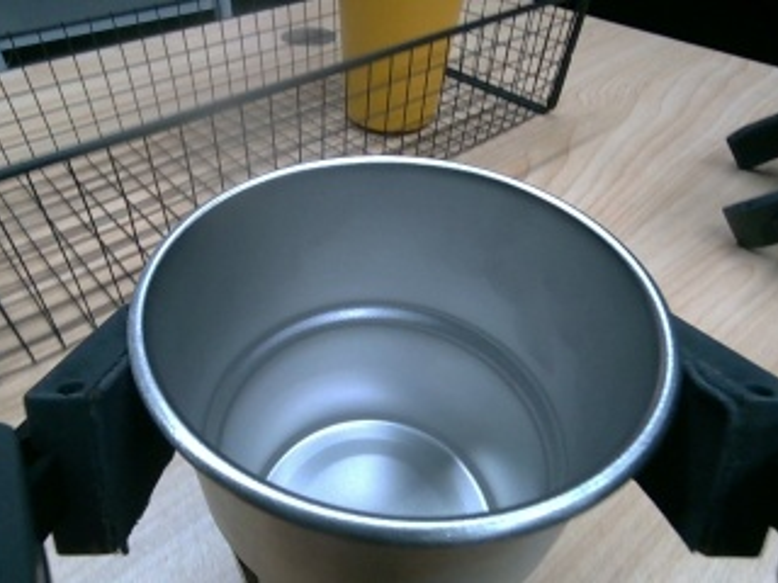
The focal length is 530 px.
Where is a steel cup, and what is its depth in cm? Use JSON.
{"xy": [402, 402], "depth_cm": 12.7}
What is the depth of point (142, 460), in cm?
7.7
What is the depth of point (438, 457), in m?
0.123
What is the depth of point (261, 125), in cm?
34.3
